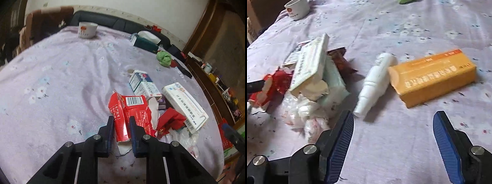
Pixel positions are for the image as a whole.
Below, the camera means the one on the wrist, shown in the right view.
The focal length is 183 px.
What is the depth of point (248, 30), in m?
1.35
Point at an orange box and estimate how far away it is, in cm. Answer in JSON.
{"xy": [433, 77], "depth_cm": 21.2}
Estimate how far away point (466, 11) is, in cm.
35.7
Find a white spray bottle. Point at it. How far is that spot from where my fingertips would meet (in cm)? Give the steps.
Where the fingertips would meet: at (394, 117), depth ≈ 12.9 cm
White spray bottle: at (375, 83), depth ≈ 22.3 cm
Ahead = object depth − fingertip depth = 22.3 − 12.9 = 9.4 cm
Right of the fingertips ≈ -2.2 cm
Down from the fingertips ≈ -1.7 cm
Straight-line distance = √(ahead² + right² + down²) = √(9.4² + (-2.2)² + (-1.7)²) = 9.8 cm
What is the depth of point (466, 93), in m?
0.21
